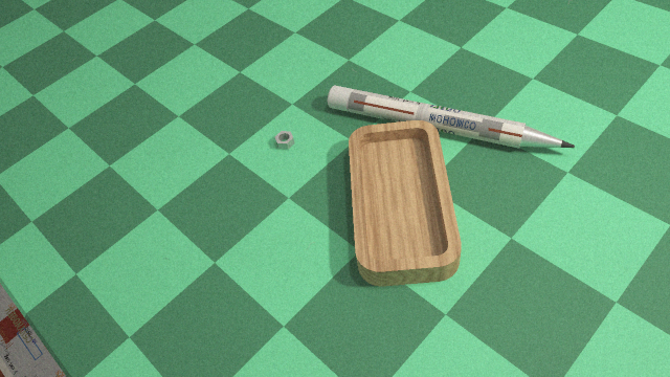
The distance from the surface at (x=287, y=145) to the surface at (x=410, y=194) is 3.1 in.
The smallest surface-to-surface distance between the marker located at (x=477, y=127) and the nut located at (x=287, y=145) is 1.1 in.
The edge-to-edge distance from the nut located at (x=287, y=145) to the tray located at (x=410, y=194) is 1.4 in.
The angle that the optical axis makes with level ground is 51 deg.
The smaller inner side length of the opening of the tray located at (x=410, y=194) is 1.4 in.
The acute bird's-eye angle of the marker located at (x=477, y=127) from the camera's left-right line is 23 deg.
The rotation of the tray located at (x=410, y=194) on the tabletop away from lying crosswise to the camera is 88 deg.
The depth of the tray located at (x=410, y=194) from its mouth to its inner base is 0.3 in.
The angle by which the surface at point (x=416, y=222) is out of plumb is 90 deg.
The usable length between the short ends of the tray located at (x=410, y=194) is 3.1 in.
